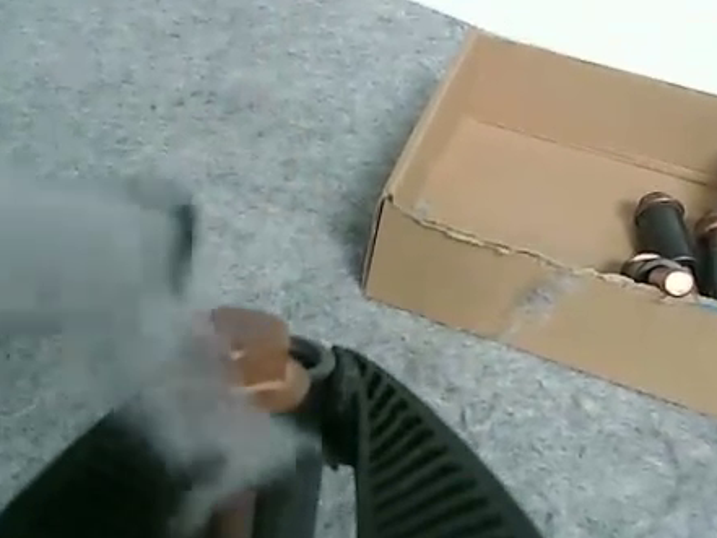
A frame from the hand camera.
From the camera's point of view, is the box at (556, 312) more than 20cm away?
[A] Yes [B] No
A
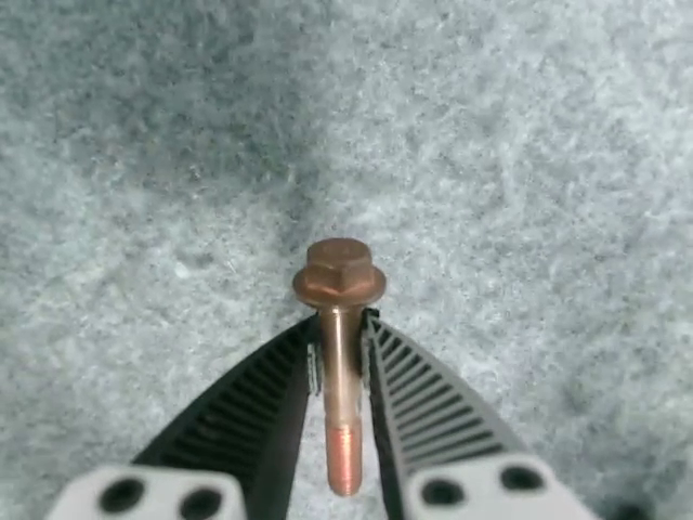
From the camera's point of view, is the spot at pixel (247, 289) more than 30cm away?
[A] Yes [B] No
B
